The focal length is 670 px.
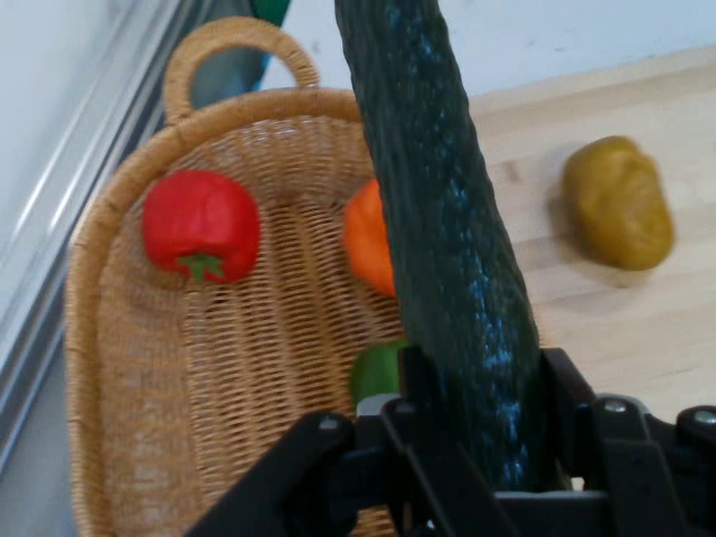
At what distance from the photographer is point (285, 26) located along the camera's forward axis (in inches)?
24.59

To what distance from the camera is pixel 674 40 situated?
0.547 metres

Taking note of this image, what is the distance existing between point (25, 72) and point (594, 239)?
0.496 meters

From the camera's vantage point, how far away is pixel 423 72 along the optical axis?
18.3 centimetres

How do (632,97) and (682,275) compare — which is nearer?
(682,275)

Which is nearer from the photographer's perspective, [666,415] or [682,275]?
[666,415]

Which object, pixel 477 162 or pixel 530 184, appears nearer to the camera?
pixel 477 162

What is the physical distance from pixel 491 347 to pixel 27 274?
1.541 ft

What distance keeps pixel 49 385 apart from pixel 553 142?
0.432 metres

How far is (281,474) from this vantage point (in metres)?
0.113

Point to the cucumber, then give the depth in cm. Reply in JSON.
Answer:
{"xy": [448, 214], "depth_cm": 17.0}

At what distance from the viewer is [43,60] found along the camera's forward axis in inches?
24.02

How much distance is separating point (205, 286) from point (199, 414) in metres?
0.092

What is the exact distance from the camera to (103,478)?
37.4cm

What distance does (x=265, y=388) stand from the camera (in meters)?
0.439

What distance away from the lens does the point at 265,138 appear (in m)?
0.487

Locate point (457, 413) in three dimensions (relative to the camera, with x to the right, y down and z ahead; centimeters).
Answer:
(2.3, 3.4, 15.7)

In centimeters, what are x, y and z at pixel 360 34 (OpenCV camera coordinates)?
(0.1, -6.8, 19.7)
